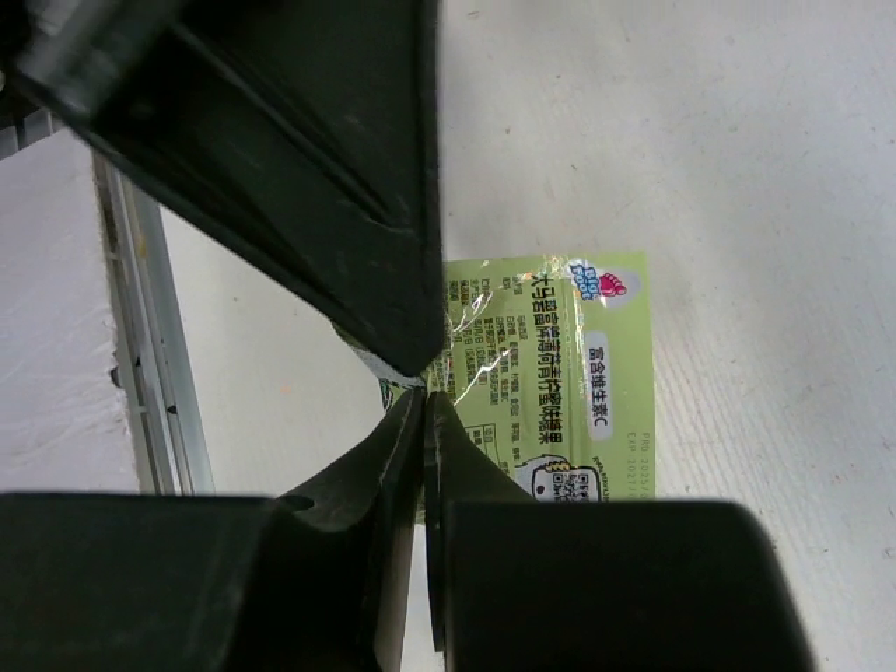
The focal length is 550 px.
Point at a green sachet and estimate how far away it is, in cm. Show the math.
Position in the image: (562, 370)
Endpoints: (427, 384), (653, 374)
Span in the image = sqrt((653 - 427)**2 + (384 - 374)**2) = 226 px
True span ~ 6.6 cm
Depth = focal length * true span / span in the image = 550 * 6.6 / 226 = 16.1 cm
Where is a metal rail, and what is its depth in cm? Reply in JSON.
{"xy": [139, 282], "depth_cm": 33.0}
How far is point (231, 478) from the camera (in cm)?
28.2
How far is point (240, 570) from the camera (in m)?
0.031
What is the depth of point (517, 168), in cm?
25.9
